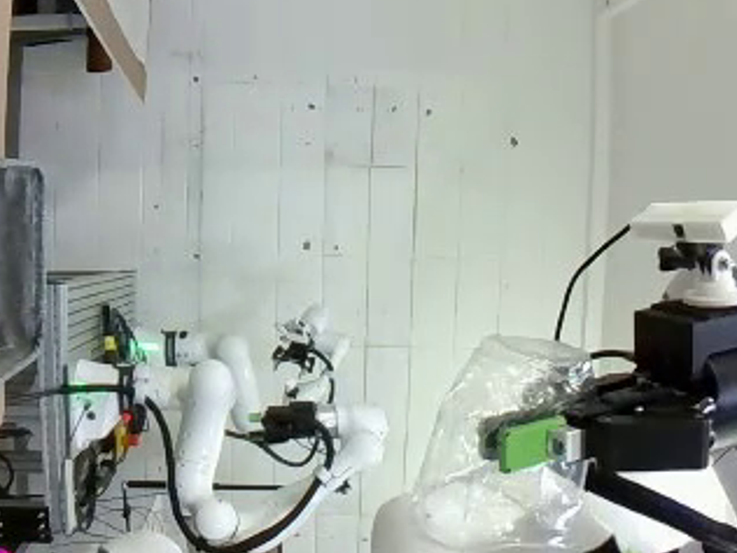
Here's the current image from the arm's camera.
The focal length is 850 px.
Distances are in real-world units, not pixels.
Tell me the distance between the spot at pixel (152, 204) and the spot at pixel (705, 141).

Looks like 2.16m.

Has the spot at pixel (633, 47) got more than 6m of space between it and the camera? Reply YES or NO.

NO.

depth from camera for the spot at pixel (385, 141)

The camera is 3.53m from the spot at pixel (385, 141).

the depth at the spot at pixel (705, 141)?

I'd say 2.71m.

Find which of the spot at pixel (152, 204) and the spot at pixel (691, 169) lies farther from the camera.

Farther: the spot at pixel (152, 204)

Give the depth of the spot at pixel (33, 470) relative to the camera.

Its depth is about 1.95m.

